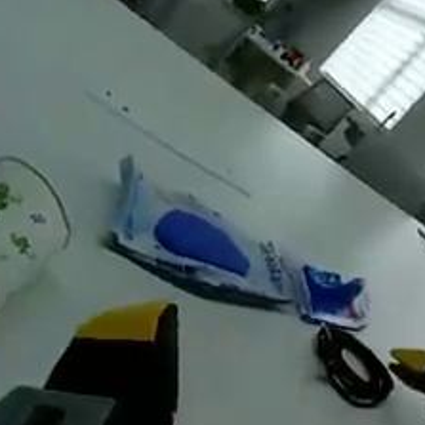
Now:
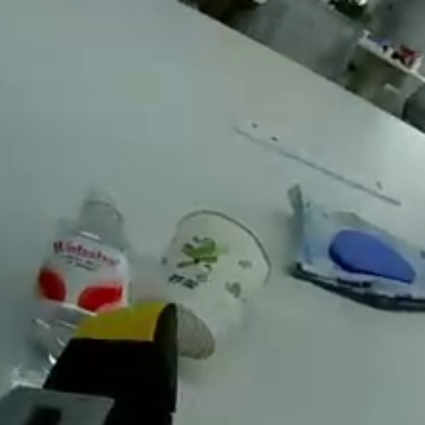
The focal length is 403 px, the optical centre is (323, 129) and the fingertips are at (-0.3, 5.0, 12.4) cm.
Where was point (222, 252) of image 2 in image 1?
[13, 200]
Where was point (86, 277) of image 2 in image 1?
out of view
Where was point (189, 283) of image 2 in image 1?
out of view
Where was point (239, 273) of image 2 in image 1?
[29, 227]
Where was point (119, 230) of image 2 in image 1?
out of view
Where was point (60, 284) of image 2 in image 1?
out of view
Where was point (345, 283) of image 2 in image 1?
[166, 264]
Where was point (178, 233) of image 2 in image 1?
out of view
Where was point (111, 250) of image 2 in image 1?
out of view
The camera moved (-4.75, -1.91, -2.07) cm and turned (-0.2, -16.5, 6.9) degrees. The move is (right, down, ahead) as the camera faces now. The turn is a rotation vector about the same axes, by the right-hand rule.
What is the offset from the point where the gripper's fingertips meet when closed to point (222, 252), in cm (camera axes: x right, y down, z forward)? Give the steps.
Match in image 1: (13, 200)
Lens distortion: too large to triangulate
Estimated depth ≈ 23.4 cm
Right of the camera ≈ -6.2 cm
Down from the camera ≈ 7.6 cm
Offset = (right, down, depth) − fingertips = (-6.2, 7.6, 23.4) − (-0.3, 5.0, 12.4) = (-5.9, 2.6, 11.0) cm
Between the fingers? no
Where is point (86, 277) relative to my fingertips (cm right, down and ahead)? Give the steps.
Match in image 1: out of view, so can't triangulate
Estimated depth ≈ 16.3 cm
Right of the camera ≈ -11.6 cm
Down from the camera ≈ 7.2 cm
Offset = (right, down, depth) − fingertips = (-11.6, 7.2, 16.3) − (-0.3, 5.0, 12.4) = (-11.3, 2.2, 3.9) cm
Between the fingers? no
